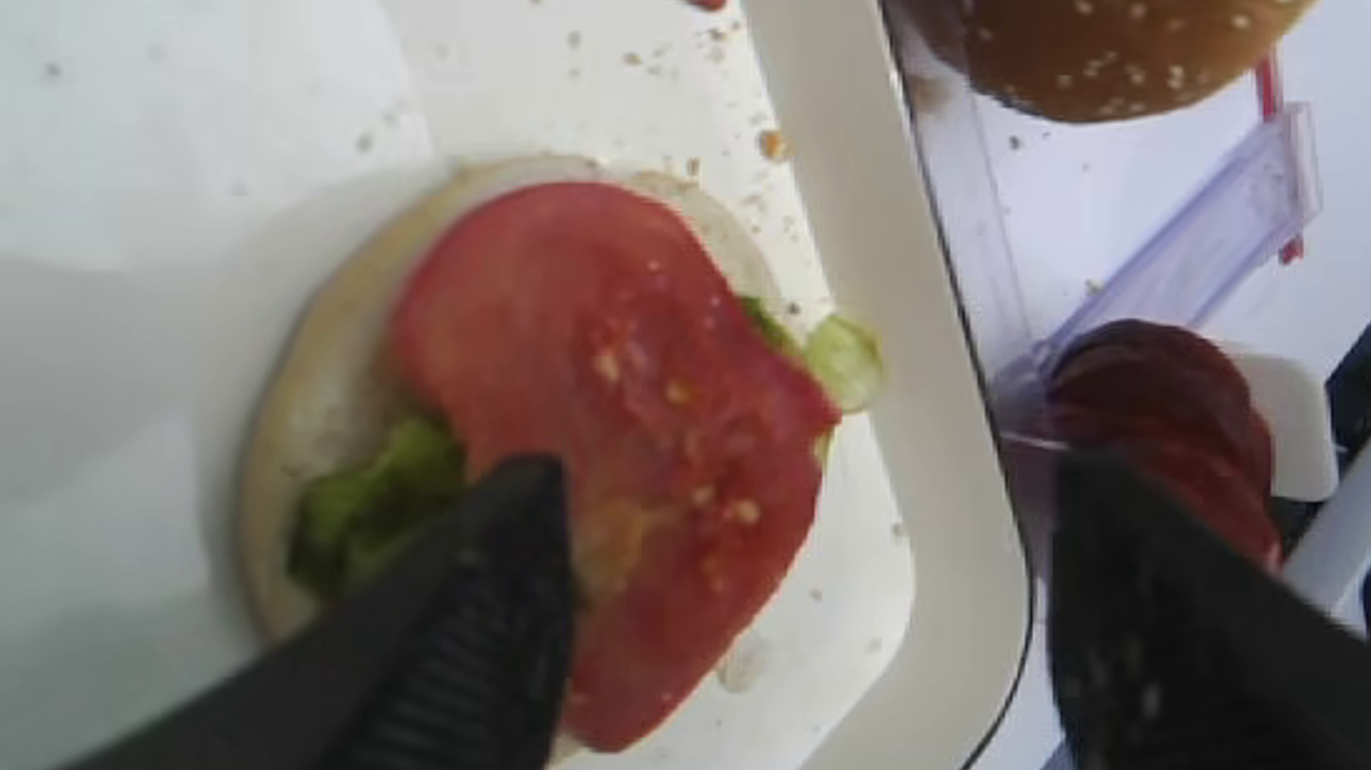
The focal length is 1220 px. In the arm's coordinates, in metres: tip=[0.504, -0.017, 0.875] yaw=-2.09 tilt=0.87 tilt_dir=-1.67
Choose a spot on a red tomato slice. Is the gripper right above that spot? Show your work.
Red tomato slice: at (605, 395)
Going straight down, the gripper lands at: (511, 463)
Offset right in the picture ≈ 0.014 m
Offset up in the picture ≈ 0.007 m
Picture right, in the arm's axes = (cos(yaw), sin(yaw)) = (cos(-2.09), sin(-2.09)) = (-0.496, -0.868)
Picture up, in the arm's axes = (-sin(yaw), cos(yaw)) = (0.868, -0.496)
Move = offset right × picture right + offset up × picture up = 0.014 × (-0.496, -0.868) + 0.007 × (0.868, -0.496) = (-0.001, -0.016) m
Goal = tip + move = (0.504, -0.017) + (-0.001, -0.016) = (0.503, -0.033) m
Distance to move = √((-0.001)² + (-0.016)²) = 0.016 m
Lined up (within 0.02 m)? 0.016 < 0.02, so yes
